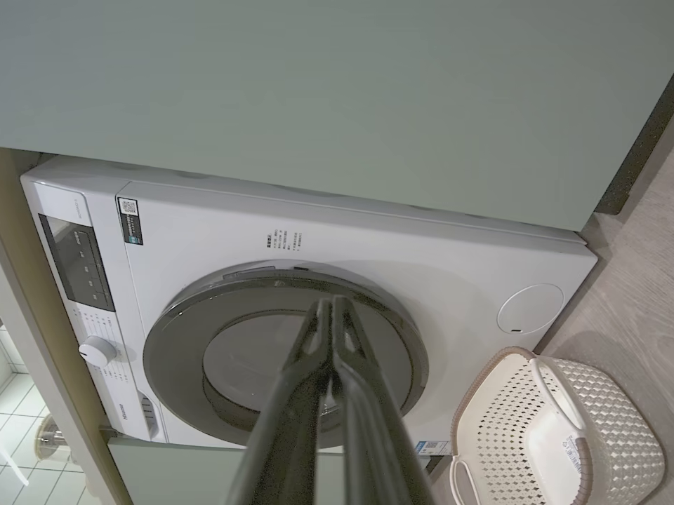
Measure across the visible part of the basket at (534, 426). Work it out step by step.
True size ≈ 30.2 cm
Opposite edges: (452, 426), (647, 426)
Size in the image = 647 - 452 = 195 px
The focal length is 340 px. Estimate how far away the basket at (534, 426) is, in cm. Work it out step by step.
Distance = focal length × true size / size in the image = 340 × 30.2 / 195 = 52.7 cm
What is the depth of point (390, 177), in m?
0.428
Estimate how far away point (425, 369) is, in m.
0.574
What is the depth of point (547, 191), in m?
0.449
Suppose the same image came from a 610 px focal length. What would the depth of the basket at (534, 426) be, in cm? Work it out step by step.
Distance = focal length × true size / size in the image = 610 × 30.2 / 195 = 94.5 cm
